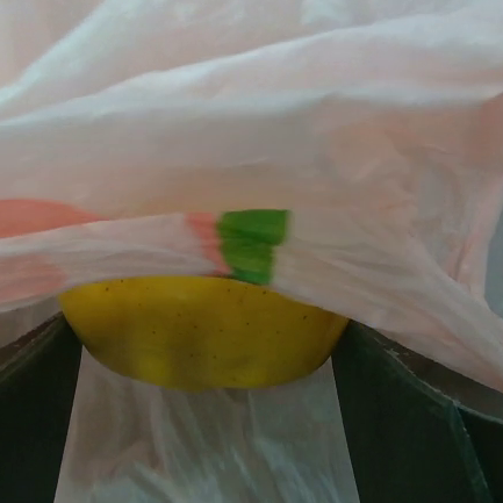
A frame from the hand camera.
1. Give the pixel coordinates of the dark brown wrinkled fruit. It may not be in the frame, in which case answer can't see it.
can't see it
